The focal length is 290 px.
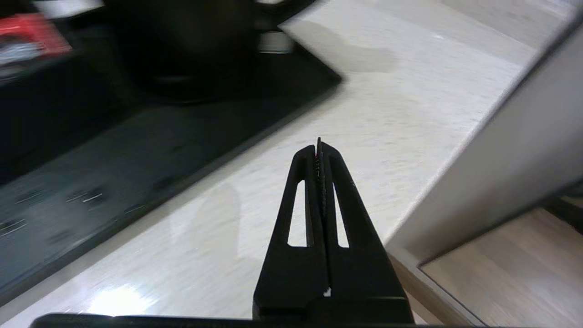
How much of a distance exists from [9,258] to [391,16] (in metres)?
0.431

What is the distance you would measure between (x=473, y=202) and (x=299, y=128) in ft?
1.592

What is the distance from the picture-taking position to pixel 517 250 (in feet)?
3.390

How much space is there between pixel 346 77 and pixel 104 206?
0.246 m

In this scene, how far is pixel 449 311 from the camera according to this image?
87.1 cm

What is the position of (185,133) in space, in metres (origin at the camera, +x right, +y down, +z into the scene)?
(-0.091, -0.027, 0.247)

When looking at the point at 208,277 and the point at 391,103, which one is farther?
the point at 391,103

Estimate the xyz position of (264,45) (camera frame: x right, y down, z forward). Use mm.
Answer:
(-31, -124, 302)

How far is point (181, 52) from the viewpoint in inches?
9.66

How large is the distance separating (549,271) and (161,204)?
1.305 m

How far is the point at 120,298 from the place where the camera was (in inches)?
7.13

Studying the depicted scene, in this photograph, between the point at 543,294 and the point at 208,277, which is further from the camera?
the point at 543,294

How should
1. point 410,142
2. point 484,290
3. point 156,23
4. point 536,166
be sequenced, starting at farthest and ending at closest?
point 484,290 → point 536,166 → point 410,142 → point 156,23

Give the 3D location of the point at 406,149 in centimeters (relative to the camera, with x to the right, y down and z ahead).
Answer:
(9.9, -1.5, 26.2)

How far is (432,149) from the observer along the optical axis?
264mm

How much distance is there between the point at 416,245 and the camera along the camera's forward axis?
2.732 feet

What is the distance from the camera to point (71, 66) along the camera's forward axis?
0.207m

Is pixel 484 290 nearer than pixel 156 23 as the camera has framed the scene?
No

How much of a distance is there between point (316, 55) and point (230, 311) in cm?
24.6

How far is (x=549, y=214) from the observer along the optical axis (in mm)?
1116

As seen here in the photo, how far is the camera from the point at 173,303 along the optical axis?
183mm

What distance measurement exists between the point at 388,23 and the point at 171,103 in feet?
0.893

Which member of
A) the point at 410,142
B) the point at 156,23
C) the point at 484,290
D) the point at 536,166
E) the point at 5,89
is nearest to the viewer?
the point at 5,89
